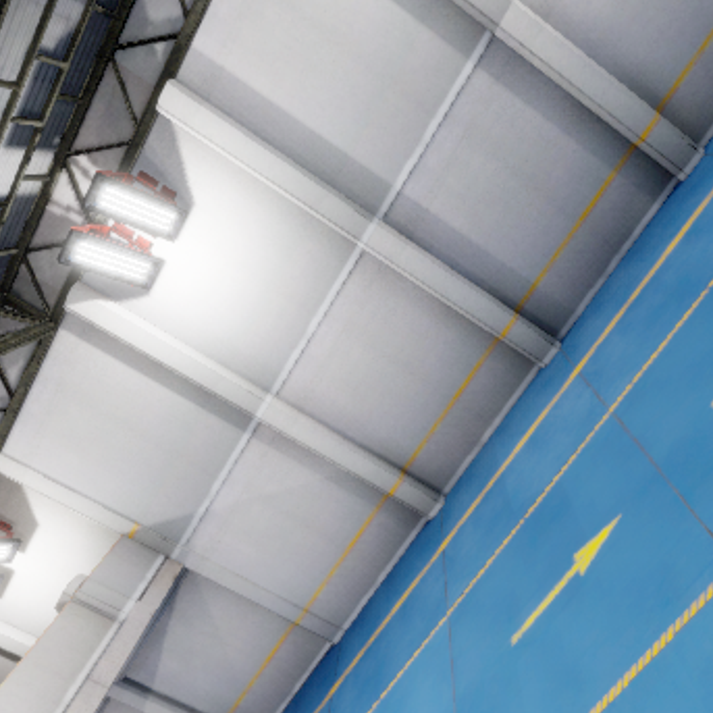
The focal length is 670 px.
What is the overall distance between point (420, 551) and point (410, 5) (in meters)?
9.55

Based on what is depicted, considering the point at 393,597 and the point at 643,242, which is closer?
the point at 643,242

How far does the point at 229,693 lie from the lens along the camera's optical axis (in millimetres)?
15410

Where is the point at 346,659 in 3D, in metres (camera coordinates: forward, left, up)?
(13.22, 0.18, -6.31)

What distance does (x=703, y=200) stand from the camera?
33.0 feet

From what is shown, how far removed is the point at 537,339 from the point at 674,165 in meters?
3.71

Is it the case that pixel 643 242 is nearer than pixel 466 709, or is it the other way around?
pixel 466 709

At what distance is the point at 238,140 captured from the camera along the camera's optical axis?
11881 mm

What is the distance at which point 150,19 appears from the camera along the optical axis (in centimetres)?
1184

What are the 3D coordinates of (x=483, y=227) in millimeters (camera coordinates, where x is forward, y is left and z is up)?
(12048, -2334, 2238)

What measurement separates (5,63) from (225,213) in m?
3.67

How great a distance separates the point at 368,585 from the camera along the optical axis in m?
14.1

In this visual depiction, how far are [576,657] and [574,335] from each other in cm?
679

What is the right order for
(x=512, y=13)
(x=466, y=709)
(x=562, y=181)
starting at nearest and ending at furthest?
(x=466, y=709), (x=512, y=13), (x=562, y=181)

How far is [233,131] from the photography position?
38.9 feet

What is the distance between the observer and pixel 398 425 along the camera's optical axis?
1312 centimetres

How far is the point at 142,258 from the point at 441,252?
5273mm

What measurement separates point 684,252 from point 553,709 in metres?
6.78

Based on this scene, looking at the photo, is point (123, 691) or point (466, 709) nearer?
point (466, 709)

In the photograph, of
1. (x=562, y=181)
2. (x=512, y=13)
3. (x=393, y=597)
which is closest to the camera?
(x=512, y=13)

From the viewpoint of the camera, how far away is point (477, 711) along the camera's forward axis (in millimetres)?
7400

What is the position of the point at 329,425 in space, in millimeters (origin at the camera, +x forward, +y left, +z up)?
(13256, 464, -1420)

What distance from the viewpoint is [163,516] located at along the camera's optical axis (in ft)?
46.3
